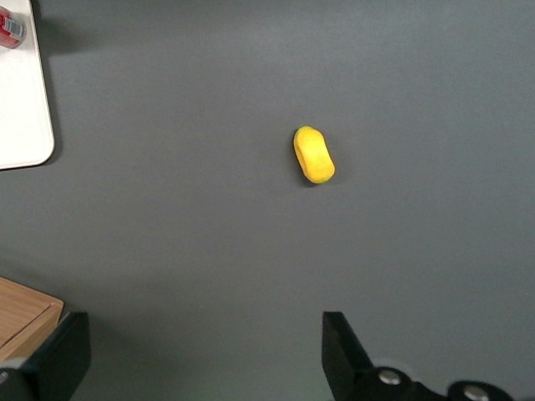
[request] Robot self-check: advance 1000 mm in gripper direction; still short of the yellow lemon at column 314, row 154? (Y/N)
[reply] N
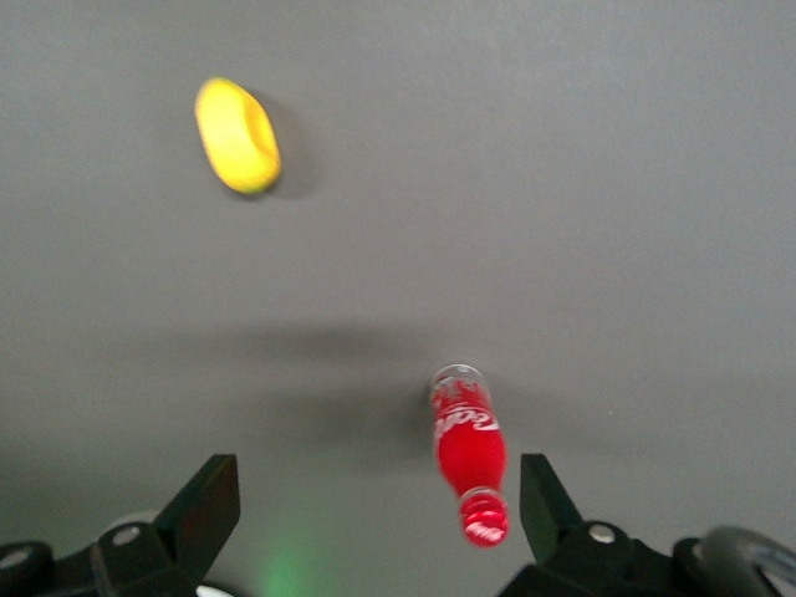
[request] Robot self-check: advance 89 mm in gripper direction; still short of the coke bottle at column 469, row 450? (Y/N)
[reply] Y
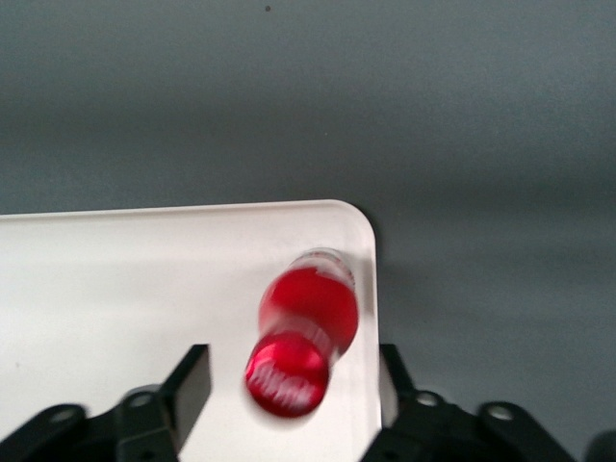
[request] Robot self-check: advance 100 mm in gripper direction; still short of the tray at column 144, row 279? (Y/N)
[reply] Y
